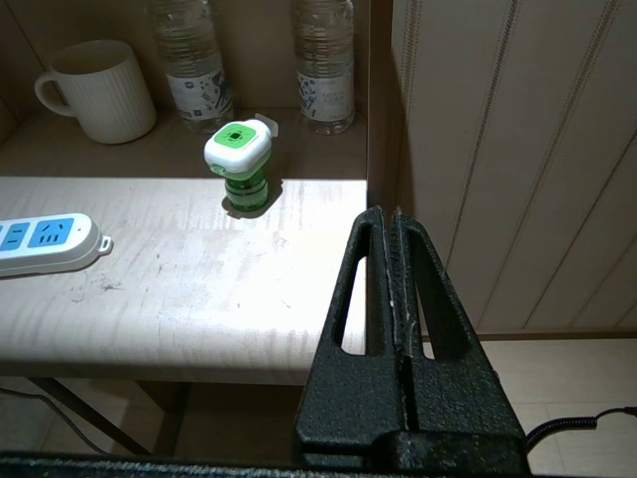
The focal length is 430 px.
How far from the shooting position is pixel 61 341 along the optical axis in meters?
0.391

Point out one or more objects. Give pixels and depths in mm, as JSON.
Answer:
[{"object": "white power strip", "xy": [8, 245], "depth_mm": 415}]

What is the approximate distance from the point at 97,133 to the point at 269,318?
35.3 centimetres

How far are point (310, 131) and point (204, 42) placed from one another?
160 millimetres

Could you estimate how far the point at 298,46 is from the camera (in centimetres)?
48.0

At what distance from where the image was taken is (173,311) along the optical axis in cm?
39.4

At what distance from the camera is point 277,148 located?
1.774 ft

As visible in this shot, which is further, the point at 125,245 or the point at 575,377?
the point at 575,377

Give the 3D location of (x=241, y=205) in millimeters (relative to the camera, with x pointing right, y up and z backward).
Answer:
(-82, 35, -460)

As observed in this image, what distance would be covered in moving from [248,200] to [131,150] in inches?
8.12

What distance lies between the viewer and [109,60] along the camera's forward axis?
0.544m

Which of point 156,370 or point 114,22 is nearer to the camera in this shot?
point 156,370

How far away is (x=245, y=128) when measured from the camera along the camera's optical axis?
0.426 m

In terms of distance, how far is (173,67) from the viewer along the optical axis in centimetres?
50.0

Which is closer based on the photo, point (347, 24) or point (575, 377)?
point (347, 24)

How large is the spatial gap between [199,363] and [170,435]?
29.43 inches

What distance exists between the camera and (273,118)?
0.583 metres

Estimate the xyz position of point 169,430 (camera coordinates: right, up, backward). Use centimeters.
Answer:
(-34.6, -44.6, -101.0)
